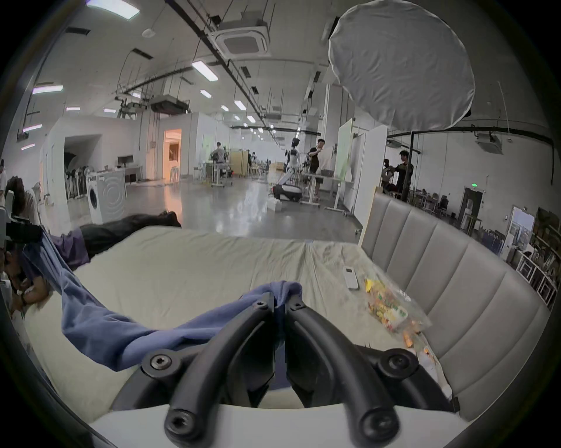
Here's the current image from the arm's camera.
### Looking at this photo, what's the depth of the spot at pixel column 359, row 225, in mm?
2854 millimetres

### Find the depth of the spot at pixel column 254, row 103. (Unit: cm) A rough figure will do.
626 centimetres

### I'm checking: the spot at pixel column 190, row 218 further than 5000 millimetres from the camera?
nope

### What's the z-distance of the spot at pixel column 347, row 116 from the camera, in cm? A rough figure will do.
477 centimetres

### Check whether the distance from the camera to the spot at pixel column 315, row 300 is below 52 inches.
yep

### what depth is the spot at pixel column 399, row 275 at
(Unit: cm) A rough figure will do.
56 centimetres

